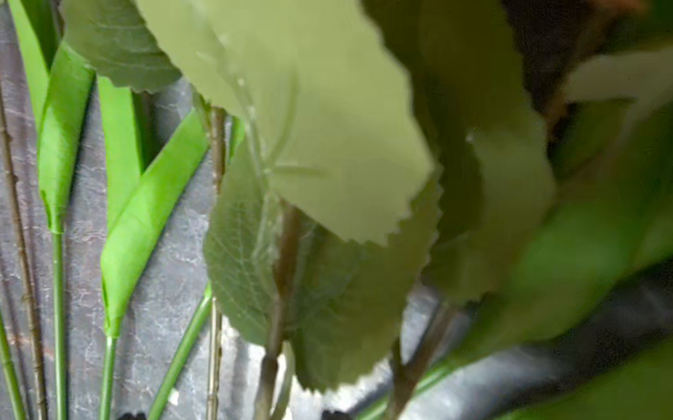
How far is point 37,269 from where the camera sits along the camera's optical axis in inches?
7.63

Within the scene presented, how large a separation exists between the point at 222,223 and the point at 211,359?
0.189 feet

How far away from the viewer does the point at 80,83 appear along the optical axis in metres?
0.165

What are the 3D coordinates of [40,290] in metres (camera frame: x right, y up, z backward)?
(-0.144, -0.038, -0.194)

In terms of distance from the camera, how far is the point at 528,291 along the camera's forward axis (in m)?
0.114

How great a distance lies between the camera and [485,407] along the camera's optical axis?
136 mm

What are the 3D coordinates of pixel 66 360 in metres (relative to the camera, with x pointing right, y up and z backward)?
(-0.127, -0.067, -0.192)

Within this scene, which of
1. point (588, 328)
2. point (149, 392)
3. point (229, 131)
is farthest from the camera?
point (149, 392)

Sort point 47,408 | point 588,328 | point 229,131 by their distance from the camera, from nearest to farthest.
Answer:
1. point 588,328
2. point 229,131
3. point 47,408

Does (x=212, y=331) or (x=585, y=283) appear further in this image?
(x=212, y=331)

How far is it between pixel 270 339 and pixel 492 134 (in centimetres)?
6.0

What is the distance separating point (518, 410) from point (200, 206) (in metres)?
0.110

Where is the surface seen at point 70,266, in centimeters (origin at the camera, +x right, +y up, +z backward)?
(-12.3, -2.5, -18.6)

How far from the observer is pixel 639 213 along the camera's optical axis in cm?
10.5

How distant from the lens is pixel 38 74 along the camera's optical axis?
0.524ft

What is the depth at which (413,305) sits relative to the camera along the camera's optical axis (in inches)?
5.46

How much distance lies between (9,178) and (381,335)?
19.7 cm

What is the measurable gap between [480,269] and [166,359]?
0.417ft

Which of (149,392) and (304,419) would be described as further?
(149,392)

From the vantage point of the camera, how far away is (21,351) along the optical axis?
0.202 meters

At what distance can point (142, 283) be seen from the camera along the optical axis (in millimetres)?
173

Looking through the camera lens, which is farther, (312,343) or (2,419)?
(2,419)
